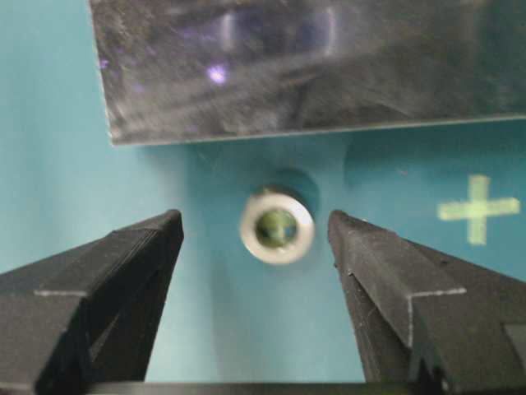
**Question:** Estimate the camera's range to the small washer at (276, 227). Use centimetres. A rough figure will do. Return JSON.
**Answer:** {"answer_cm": 19}

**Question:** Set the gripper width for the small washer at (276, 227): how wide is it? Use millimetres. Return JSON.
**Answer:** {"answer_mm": 26}

